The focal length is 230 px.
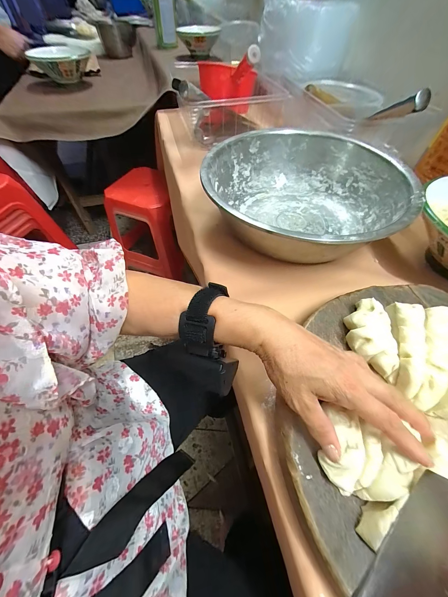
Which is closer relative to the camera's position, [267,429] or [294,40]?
[267,429]

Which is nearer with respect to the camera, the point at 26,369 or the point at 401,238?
the point at 26,369

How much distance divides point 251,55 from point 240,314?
0.688m

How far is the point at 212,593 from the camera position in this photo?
1.001ft

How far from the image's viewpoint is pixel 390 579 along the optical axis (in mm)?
144

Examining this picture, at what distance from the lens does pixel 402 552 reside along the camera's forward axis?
0.491 feet

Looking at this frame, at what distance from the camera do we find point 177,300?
0.227 meters

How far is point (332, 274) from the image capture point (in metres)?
0.375

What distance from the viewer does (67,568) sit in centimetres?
17.5

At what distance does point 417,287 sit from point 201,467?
0.853 meters

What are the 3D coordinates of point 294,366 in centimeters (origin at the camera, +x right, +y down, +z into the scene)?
(5.8, 5.5, 18.8)

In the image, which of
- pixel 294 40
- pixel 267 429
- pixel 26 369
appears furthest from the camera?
pixel 294 40

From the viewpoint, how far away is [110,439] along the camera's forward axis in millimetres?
253

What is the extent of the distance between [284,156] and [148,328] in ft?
1.591

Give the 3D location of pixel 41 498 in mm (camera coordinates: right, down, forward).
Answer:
(-125, 137, 158)

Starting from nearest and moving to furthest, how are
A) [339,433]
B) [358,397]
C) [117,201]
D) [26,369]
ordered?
[26,369]
[358,397]
[339,433]
[117,201]

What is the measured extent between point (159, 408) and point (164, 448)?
57 millimetres

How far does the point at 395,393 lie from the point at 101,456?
0.285m

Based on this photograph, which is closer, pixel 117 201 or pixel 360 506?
pixel 360 506

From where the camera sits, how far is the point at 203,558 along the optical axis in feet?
1.129

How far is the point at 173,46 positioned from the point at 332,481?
5.266 feet

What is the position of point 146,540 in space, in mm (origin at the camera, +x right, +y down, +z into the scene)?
(-78, 243, 231)

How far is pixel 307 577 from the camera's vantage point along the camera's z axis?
18.9 centimetres
